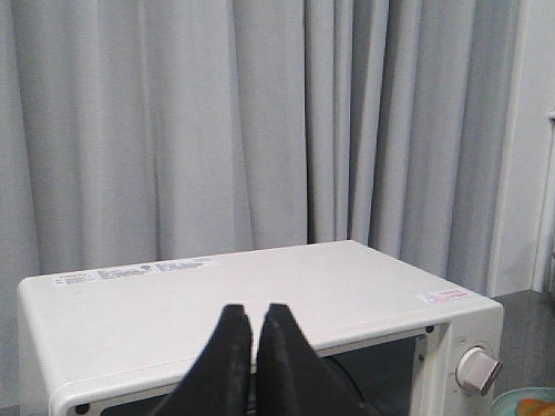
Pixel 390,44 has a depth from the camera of 85.3 centimetres.
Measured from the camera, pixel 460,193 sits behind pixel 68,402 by 70.8 centimetres.
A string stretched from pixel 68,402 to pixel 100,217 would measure 37.7 centimetres.
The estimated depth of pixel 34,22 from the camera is 58.7 centimetres.
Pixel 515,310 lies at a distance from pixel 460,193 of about 22.1 centimetres.
